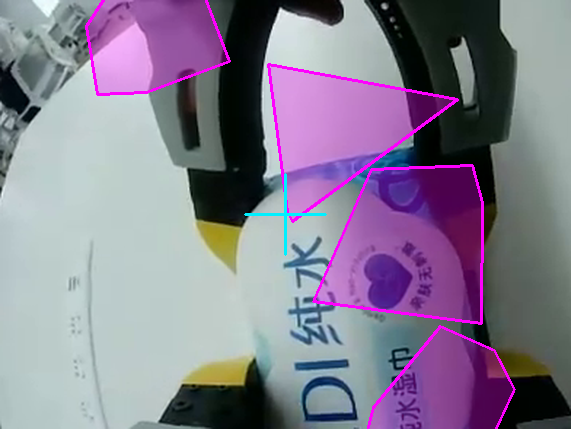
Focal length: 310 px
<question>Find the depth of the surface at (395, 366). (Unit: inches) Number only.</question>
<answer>3.0</answer>
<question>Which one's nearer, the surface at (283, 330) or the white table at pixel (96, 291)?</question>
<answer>surface at (283, 330)</answer>
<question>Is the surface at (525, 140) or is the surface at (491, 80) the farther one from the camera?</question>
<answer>surface at (525, 140)</answer>
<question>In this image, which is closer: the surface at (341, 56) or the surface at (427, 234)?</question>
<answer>surface at (427, 234)</answer>
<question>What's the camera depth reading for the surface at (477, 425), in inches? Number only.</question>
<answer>2.4</answer>
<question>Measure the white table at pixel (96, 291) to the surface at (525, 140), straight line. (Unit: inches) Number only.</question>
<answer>13.9</answer>
